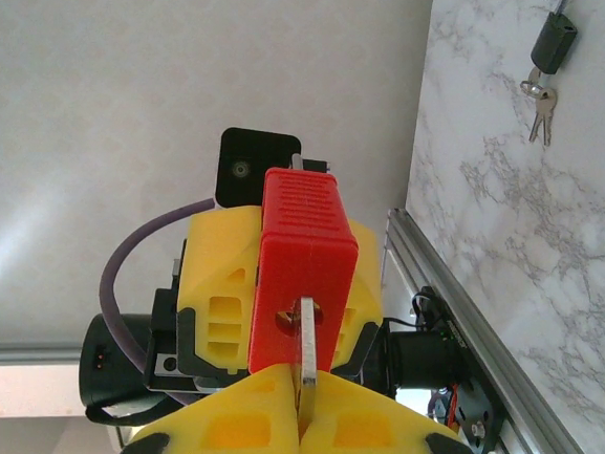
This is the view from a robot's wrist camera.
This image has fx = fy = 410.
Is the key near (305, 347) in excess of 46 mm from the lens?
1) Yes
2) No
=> 1
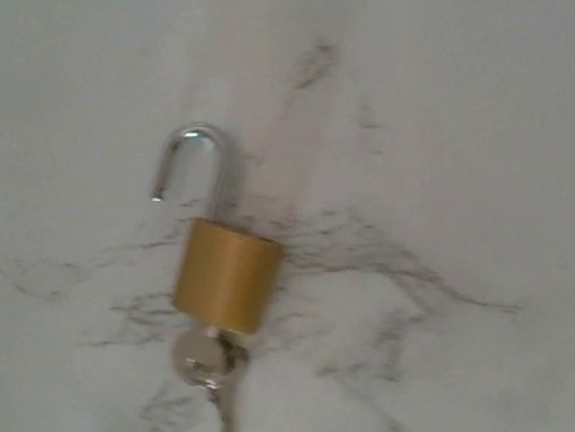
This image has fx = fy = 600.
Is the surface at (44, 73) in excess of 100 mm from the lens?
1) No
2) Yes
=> 2
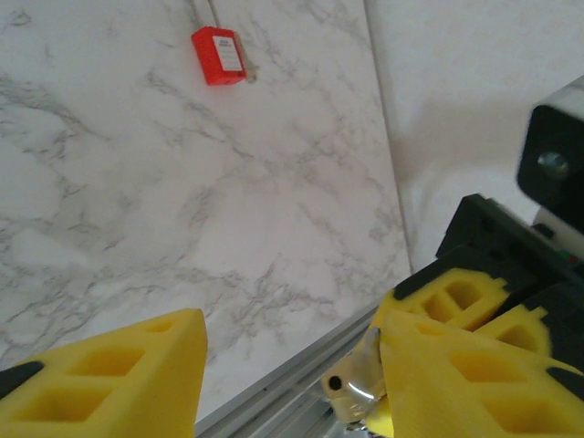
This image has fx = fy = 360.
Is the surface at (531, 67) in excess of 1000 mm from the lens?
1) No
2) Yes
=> 1
